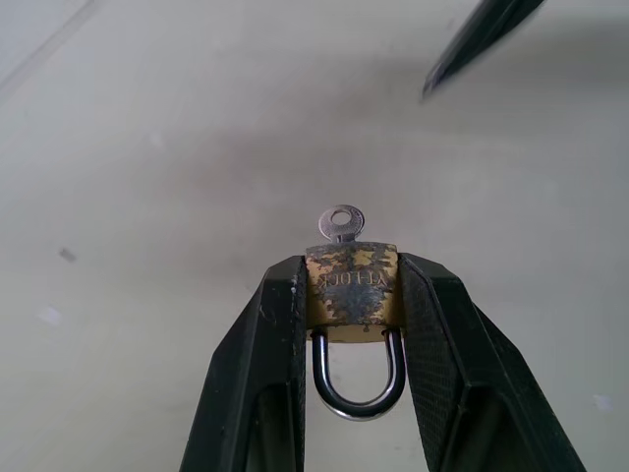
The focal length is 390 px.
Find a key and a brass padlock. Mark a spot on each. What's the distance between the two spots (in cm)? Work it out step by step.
Key: pixel (341, 223), depth: about 10.9 cm
Brass padlock: pixel (352, 285), depth: about 9.1 cm
Difference across the image: about 1.5 cm
Depth difference = 10.9 - 9.1 = 1.8 cm
Straight-line distance = sqrt(difference across the image^2 + depth difference^2) = sqrt(1.5^2 + 1.8^2) = 2.3 cm
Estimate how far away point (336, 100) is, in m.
0.191
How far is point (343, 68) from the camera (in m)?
0.205
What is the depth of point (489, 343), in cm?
6.5
